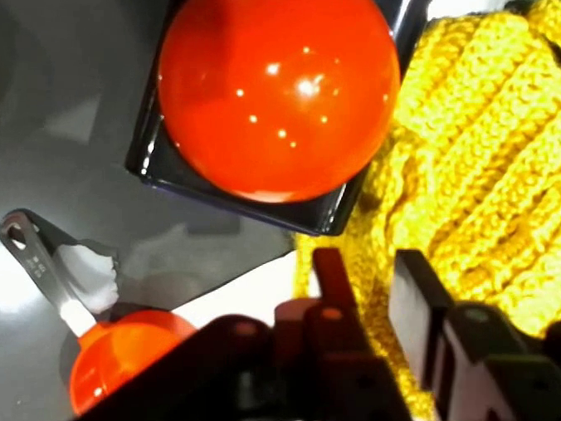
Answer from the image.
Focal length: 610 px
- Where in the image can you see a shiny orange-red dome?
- (280, 77)
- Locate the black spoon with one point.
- no black spoon visible
